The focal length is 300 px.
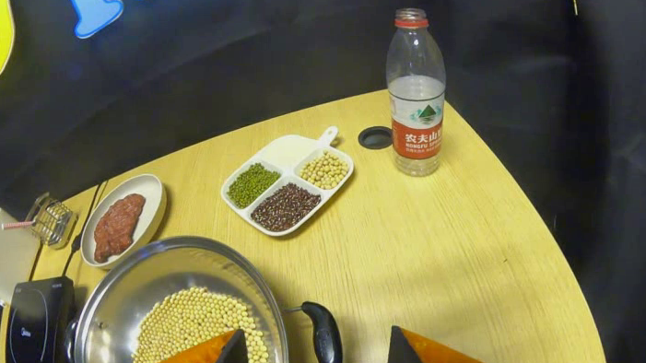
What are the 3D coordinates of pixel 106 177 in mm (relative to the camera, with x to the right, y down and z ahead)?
(-525, -28, 581)

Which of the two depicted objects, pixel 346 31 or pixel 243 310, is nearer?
pixel 243 310

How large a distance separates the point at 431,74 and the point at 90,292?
60.2cm

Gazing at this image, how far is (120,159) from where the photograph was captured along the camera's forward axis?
0.560 meters

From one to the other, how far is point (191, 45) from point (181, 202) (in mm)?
314

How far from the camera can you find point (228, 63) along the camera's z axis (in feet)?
1.556

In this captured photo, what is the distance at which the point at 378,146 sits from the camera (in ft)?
1.362

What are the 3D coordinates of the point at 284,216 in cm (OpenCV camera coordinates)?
(-4.5, 4.7, 34.2)

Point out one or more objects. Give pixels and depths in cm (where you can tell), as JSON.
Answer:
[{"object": "water bottle", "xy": [416, 95]}, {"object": "pot", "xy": [158, 279], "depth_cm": 29.6}, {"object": "cooktop", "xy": [34, 334]}]

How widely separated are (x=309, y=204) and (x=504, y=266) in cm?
23.0

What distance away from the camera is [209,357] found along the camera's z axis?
3.84 inches

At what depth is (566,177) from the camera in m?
0.540

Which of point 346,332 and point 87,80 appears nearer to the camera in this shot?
point 346,332

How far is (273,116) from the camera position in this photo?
0.562 metres

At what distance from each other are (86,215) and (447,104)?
0.776m

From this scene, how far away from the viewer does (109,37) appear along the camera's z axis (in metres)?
0.373

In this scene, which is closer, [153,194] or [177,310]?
[177,310]

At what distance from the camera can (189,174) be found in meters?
0.496
